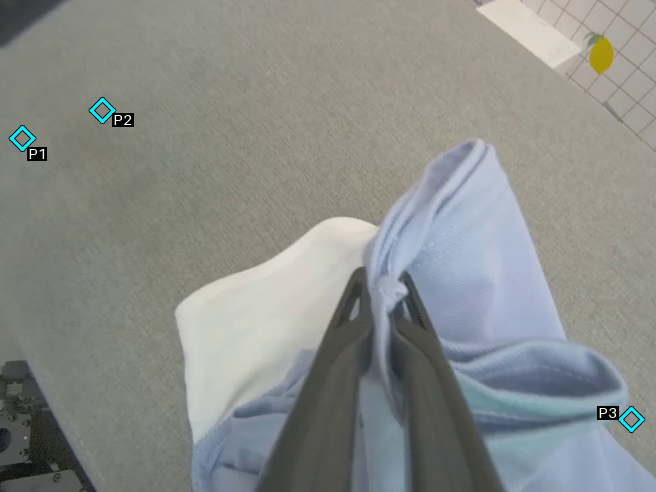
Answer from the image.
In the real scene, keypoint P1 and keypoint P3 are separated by 45.6 centimeters, point to point.
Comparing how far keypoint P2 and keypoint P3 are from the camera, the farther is keypoint P2.
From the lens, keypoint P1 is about 26.7 centimeters away.
